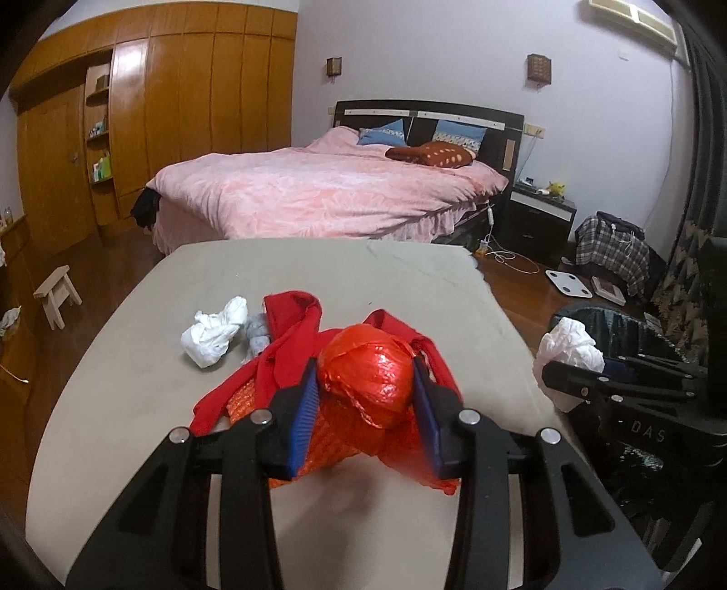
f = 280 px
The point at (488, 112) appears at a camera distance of 170.8 centimeters.
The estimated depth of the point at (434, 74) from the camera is 182.4 centimeters.
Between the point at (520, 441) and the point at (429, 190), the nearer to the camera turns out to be the point at (520, 441).
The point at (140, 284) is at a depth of 35.7 centimeters.
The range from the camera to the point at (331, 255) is 44.7 centimeters.
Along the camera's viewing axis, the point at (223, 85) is 212.1 centimeters out.
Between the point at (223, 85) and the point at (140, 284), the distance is 316.8 centimeters.
